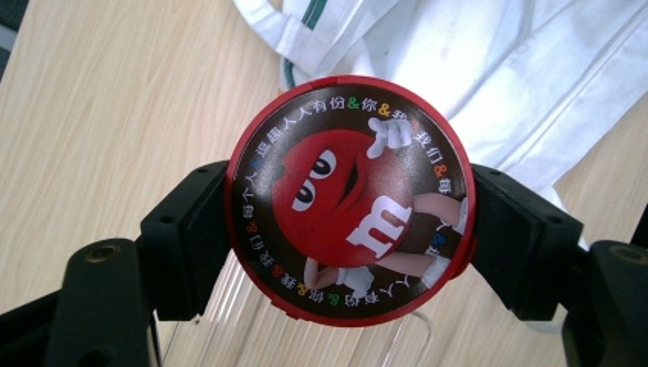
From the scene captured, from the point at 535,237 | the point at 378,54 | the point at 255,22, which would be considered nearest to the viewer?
the point at 535,237

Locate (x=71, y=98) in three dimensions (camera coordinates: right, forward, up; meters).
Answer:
(-0.259, 0.337, 0.087)

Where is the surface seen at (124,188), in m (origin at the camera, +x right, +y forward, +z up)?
(-0.195, 0.323, -0.005)

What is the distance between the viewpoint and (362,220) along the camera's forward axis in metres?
0.076

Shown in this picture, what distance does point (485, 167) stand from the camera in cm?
8.6

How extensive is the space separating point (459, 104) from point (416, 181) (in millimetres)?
220

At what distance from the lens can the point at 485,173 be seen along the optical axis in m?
0.082

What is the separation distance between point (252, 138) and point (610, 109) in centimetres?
26.0

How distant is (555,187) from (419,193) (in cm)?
24.0

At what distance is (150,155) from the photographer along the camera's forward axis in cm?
31.9

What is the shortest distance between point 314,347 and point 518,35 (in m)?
0.308

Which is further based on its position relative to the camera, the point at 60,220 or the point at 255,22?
the point at 60,220

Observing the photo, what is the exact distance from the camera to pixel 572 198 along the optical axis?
0.253m

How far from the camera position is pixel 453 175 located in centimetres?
7.5

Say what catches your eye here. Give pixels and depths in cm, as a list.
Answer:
- red candy tin (349, 201): 7.6 cm
- table (98, 115): 33.1 cm

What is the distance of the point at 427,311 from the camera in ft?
0.889

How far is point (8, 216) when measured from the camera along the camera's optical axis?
0.346m

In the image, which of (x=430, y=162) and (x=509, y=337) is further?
(x=509, y=337)
